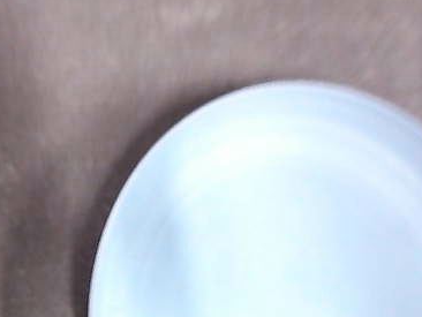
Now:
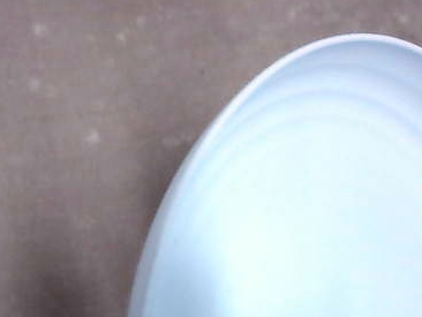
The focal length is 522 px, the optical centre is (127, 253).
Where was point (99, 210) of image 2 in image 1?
[30, 143]
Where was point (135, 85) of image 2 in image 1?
out of view
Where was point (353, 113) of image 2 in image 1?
out of view
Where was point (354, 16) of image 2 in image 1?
out of view
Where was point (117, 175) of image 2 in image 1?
[68, 71]
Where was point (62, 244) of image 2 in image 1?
out of view
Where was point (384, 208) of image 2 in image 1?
out of view
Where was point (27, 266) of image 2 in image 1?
out of view
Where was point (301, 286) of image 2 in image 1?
out of view
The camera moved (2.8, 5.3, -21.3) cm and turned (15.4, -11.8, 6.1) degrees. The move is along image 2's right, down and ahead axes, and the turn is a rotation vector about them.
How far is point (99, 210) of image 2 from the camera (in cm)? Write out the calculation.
In image 1: (30, 143)
Lens distortion: small
Corrected for the turn = (30, 143) rotated by (-15.4, 11.8, -6.1) degrees = (136, 291)
Disparity in y = 291 − 210 = 81 px
Pixels from centre = 291 − 253 = 38 px
Depth = (focal length × move down − pixels from centre × move ahead) / disparity = (522 × 5.3 − 38 × (-21.3)) / 81 = (2766.6 − (-809.4)) / 81 = 3576 / 81 = 44.1 cm
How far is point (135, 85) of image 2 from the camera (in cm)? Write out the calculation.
In image 1: out of view, so can't triangulate
Depth ≈ 50.4 cm
